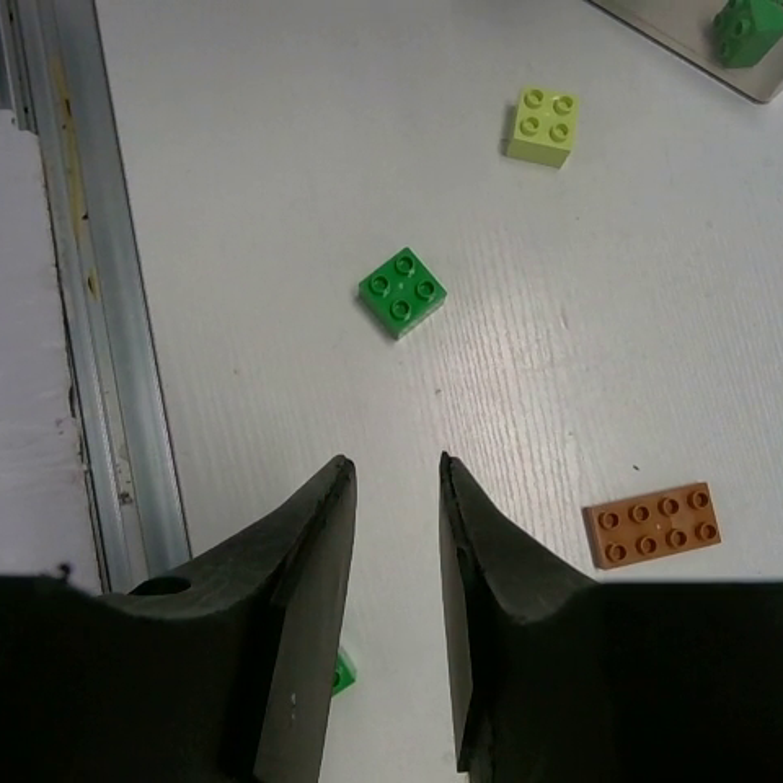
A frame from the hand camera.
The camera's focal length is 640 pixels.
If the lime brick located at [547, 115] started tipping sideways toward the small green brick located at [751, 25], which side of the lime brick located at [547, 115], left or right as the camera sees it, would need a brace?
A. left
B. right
B
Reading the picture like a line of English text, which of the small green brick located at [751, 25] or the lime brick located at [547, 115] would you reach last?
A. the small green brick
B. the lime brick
A
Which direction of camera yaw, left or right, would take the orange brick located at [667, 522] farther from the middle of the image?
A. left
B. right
A
